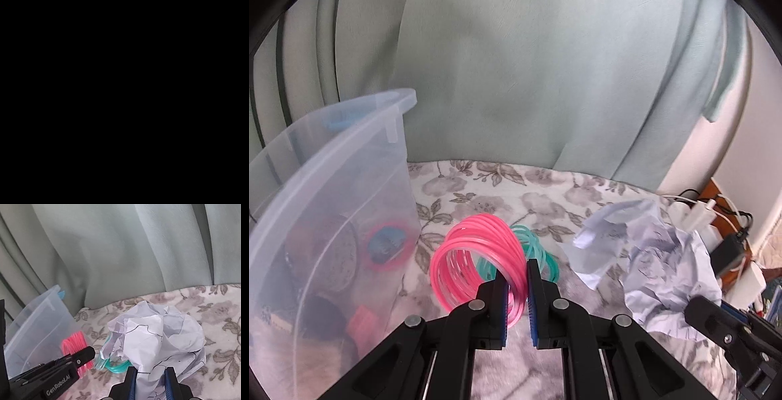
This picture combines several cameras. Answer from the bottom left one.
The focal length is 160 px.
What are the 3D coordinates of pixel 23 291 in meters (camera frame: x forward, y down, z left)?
(0.440, -0.047, 0.311)

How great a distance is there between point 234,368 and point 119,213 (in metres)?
0.326

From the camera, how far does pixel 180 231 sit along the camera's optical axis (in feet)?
0.800

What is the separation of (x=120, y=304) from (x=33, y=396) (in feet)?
1.202

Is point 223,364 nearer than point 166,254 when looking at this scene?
Yes

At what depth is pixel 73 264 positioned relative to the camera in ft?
1.445

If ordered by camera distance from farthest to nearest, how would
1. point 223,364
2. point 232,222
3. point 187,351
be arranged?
point 232,222 → point 223,364 → point 187,351

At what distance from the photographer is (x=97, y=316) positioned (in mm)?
478

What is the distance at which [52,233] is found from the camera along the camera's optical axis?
0.361 metres

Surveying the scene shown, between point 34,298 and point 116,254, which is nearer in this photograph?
point 116,254

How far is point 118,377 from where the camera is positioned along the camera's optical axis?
0.839 ft

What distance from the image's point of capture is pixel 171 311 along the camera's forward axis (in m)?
0.146

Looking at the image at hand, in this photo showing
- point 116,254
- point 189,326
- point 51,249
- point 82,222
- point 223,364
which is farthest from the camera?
point 51,249

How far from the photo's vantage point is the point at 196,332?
0.129 metres

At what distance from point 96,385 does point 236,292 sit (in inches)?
13.31

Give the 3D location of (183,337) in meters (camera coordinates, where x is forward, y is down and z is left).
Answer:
(0.125, 0.030, -0.053)

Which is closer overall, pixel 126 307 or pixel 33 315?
pixel 33 315

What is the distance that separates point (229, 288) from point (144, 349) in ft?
0.916

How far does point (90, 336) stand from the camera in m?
0.411

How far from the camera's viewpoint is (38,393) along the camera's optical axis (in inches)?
3.81

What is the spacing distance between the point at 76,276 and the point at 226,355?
0.454m

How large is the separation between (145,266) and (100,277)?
0.129 m

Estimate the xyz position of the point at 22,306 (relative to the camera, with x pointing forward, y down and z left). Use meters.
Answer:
(0.460, 0.001, 0.329)
